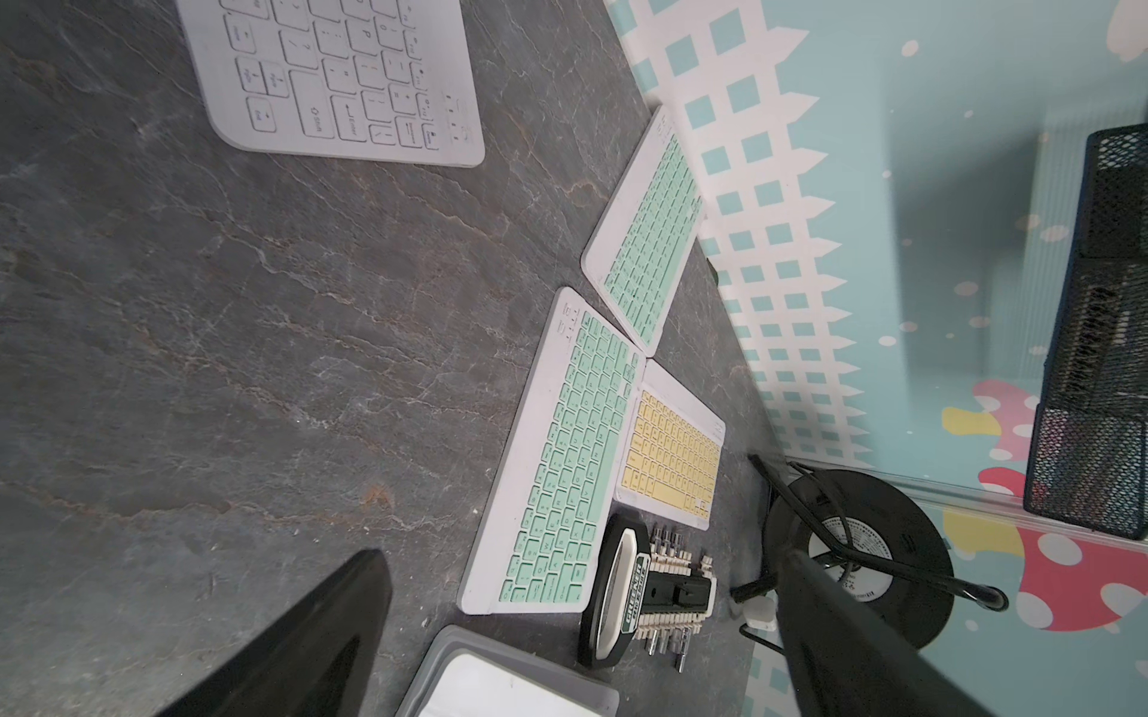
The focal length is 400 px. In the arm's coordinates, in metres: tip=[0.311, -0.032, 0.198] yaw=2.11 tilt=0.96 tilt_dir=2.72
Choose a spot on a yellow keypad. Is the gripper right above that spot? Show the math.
Yellow keypad: pixel (671, 461)
Spot straight below the gripper: (318, 454)
Error right in the image ≈ 0.377 m
Error up in the image ≈ -0.073 m
Image right, in the arm's axes = (cos(yaw), sin(yaw)) = (cos(2.11), sin(2.11)) = (-0.513, 0.858)
Image up, in the arm's axes = (-sin(yaw), cos(yaw)) = (-0.858, -0.513)
Move = error right * image right + error up * image up = 0.377 * (-0.513, 0.858) + (-0.073) * (-0.858, -0.513) = (-0.131, 0.361) m
New position = tip + move = (0.311, -0.032) + (-0.131, 0.361) = (0.180, 0.329) m
Length of the move = sqrt((-0.131)^2 + 0.361^2) = 0.384 m
Lined up (within 0.02 m)? 0.384 >= 0.02, so no
